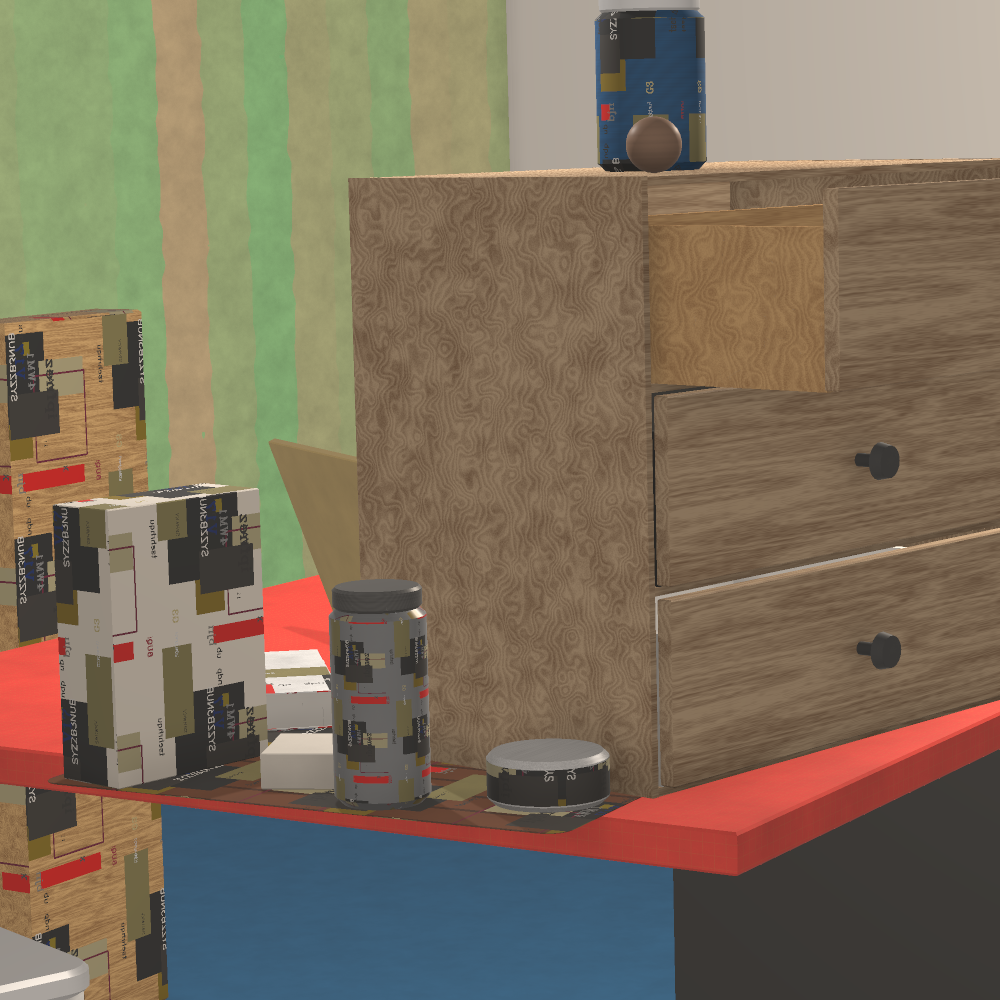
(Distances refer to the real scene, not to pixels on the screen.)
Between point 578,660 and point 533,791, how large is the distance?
4.54 inches

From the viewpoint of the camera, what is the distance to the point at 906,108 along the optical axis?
5.653 metres

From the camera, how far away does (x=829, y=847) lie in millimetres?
3740

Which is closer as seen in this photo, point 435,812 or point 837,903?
point 435,812

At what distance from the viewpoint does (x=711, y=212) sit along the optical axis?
2.290 metres

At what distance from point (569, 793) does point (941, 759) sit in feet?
1.158

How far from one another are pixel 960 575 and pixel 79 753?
0.683 m

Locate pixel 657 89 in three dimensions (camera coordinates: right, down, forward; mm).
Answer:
(115, -299, 2204)

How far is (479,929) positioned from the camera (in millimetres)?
5021

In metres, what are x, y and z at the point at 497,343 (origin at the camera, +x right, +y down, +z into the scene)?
(-0.002, -0.110, 2.135)

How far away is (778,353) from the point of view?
1982mm

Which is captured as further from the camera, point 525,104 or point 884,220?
point 525,104

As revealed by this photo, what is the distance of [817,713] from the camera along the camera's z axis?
2198 mm

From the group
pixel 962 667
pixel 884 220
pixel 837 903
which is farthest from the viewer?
pixel 837 903

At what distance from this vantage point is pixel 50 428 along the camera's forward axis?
436.6 cm

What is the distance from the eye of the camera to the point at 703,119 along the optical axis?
87.87 inches

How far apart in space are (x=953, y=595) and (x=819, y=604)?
17.2 cm
